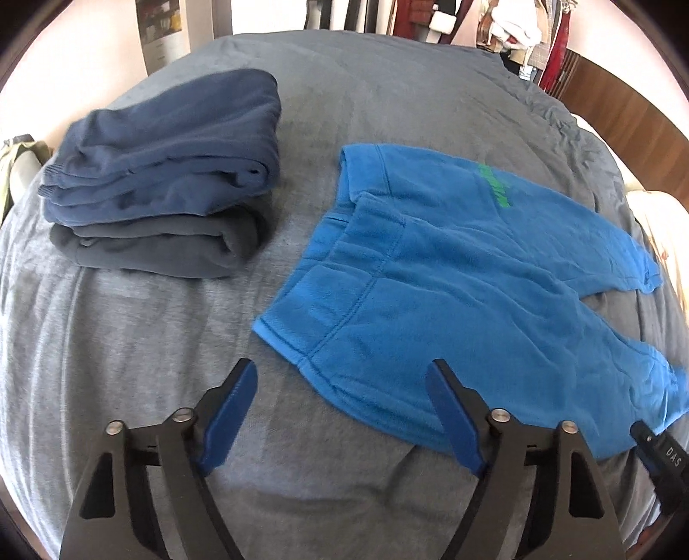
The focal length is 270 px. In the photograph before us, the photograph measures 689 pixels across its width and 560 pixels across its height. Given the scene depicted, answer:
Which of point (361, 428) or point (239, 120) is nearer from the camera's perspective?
point (361, 428)

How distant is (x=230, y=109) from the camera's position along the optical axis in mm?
167

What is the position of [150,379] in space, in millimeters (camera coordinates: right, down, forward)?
(-121, 55, 130)

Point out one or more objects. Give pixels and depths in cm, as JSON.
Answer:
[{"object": "grey bed cover", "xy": [129, 345], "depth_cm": 13.7}]

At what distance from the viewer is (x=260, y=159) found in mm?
145

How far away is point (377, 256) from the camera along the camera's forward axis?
0.187 metres

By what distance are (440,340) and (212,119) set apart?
9.32 inches

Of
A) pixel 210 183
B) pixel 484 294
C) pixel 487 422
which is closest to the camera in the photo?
pixel 487 422

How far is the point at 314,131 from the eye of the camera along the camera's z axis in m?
0.292

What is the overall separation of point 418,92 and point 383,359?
0.541m

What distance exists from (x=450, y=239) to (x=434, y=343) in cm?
9.0

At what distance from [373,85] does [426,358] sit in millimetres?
513

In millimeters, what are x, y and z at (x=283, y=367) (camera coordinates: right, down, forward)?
(-34, 44, 150)

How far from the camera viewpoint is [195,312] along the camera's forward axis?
6.36 inches

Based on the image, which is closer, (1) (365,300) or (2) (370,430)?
(2) (370,430)

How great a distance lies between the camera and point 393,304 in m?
0.167

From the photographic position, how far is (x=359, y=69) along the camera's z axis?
45.3cm

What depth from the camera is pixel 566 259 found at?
225 millimetres
